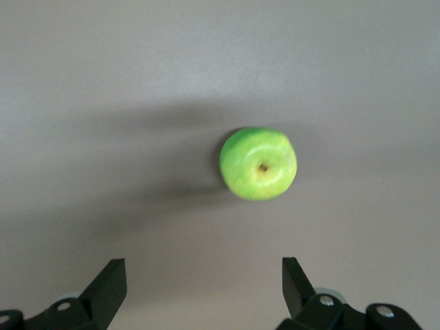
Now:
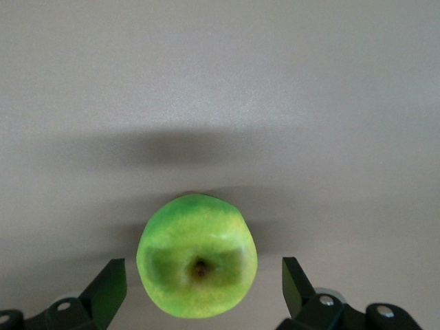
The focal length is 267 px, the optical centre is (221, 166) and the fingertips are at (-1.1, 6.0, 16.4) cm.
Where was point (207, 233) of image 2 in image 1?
[269, 144]
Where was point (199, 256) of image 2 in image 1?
[264, 159]
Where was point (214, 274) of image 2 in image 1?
[272, 170]
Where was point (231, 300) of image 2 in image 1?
[282, 186]
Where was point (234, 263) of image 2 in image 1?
[284, 163]
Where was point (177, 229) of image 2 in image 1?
[250, 143]
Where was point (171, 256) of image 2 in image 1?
[248, 159]
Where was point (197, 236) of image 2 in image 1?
[263, 146]
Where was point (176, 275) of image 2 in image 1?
[250, 170]
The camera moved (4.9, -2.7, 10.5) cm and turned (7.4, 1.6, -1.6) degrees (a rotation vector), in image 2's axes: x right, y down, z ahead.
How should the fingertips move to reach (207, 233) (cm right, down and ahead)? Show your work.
Same point in image 1: (269, 144)
Lens distortion: small
With the camera's turn undone = (269, 144) rotated by (-7.4, -1.6, 1.6) degrees = (261, 180)
Parallax in x = 261 - 207 = 54 px
Pixels from centre = 261 - 221 = 40 px
Depth = (focal length * move right - pixels from centre * move ahead) / parallax = (267 * 4.9 - 40 * 10.5) / 54 = (1308.3 - 420) / 54 = 888.3 / 54 = 16.4 cm
Right of the camera = (x - centre x) * depth / focal length = (207 - 221) * 16.4 / 267 = -0.9 cm
Down from the camera = (y - centre y) * depth / focal length = (233 - 166) * 16.4 / 267 = 4.1 cm
Offset = (right, down, depth) - fingertips = (-0.9, 4.1, 16.4) - (-1.1, 6.0, 16.4) = (0.2, -1.9, 0.0) cm
Is that point where the fingertips would close? maybe
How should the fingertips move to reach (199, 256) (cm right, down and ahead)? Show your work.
Same point in image 1: (264, 159)
Lens distortion: small
With the camera's turn undone = (264, 159) rotated by (-7.4, -1.6, 1.6) degrees = (256, 195)
Parallax in y = 195 - 256 = -61 px
Pixels from centre = 195 - 166 = 29 px
Depth = (focal length * move down - pixels from centre * move ahead) / parallax = (267 * (-2.7) - 29 * 10.5) / (-61) = (-720.9 - 304.5) / (-61) = -1025.4 / (-61) = 16.8 cm
Right of the camera = (x - centre x) * depth / focal length = (199 - 221) * 16.8 / 267 = -1.4 cm
Down from the camera = (y - centre y) * depth / focal length = (256 - 166) * 16.8 / 267 = 5.7 cm
Offset = (right, down, depth) - fingertips = (-1.4, 5.7, 16.8) - (-1.1, 6.0, 16.4) = (-0.3, -0.3, 0.4) cm
Is that point where the fingertips would close? yes
